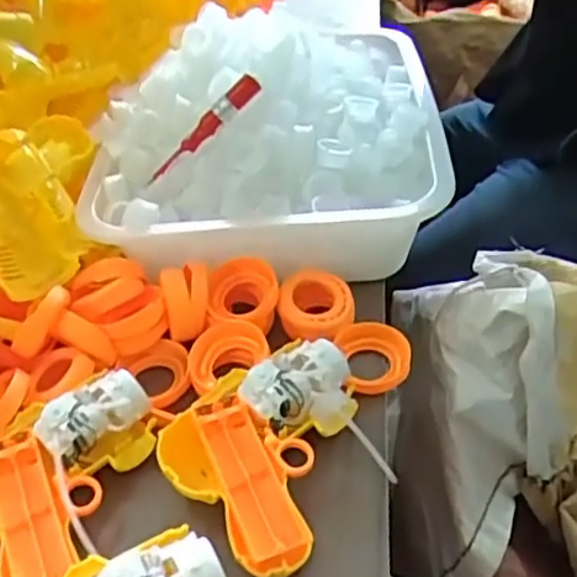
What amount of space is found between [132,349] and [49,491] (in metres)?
0.128

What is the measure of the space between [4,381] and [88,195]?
16.3 cm

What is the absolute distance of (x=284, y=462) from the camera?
439 mm

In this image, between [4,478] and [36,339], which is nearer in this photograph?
[4,478]

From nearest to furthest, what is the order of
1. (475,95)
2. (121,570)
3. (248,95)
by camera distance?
(121,570) < (248,95) < (475,95)

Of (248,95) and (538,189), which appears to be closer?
(248,95)

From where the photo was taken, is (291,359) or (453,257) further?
(453,257)

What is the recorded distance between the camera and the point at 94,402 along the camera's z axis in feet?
1.533

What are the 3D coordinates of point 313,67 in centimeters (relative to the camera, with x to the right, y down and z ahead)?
(2.3, -20.4, 65.8)

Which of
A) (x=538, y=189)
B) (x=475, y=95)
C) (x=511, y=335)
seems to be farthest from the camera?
(x=475, y=95)

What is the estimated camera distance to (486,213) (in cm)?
91.5

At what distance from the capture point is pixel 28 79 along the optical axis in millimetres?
634

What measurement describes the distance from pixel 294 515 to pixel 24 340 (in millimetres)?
242

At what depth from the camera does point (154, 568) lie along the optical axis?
1.237 feet

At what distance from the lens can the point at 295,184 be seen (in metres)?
0.564

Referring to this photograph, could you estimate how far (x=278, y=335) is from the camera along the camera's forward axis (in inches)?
22.42

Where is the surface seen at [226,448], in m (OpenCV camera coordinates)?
(-0.039, 0.100, 0.447)

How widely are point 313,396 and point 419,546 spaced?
0.972 feet

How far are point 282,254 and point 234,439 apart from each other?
0.157 m

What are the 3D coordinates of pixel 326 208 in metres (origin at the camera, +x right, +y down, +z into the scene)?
(0.028, -0.059, 0.534)

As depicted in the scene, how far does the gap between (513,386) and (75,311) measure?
32.6 cm

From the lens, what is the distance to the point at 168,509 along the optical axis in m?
0.448

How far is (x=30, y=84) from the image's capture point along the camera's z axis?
0.634 meters
